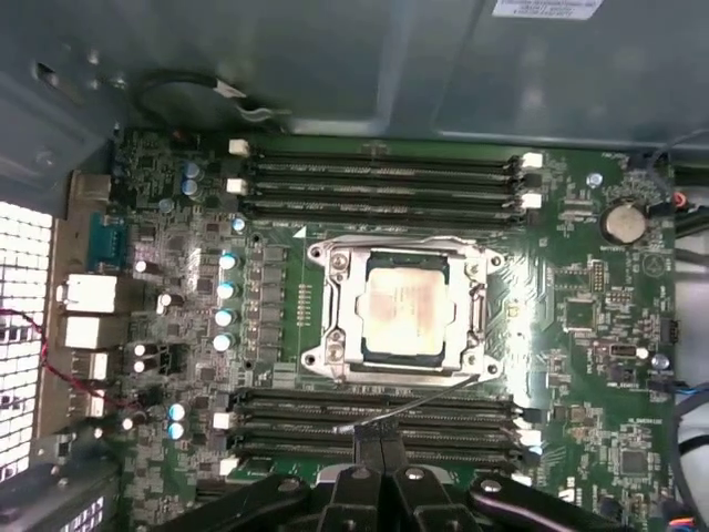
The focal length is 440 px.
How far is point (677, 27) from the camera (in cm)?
13.5
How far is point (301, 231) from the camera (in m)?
0.232
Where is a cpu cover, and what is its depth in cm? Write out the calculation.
Location: (341, 315)
Edges: (325, 308), (486, 313)
Apparent size = sqrt((486 - 325)^2 + (313 - 308)^2) = 161 px
Real size: about 8.2 cm
Distance from the camera = focal length * real size / apparent size = 440 * 8.2 / 161 = 22.4 cm
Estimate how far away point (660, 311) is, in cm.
22.9
